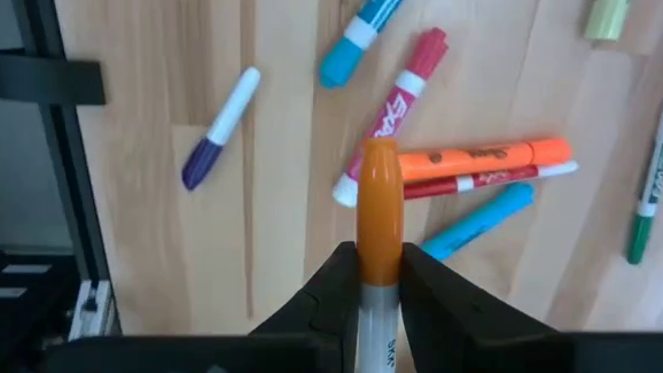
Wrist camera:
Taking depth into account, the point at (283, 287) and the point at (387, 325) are 8.0 inches apart.
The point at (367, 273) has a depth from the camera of 3.7 inches.
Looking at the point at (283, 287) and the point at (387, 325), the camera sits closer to the point at (387, 325).
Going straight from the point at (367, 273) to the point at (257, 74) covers 6.5 inches.
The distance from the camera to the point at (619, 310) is 13.0 inches.
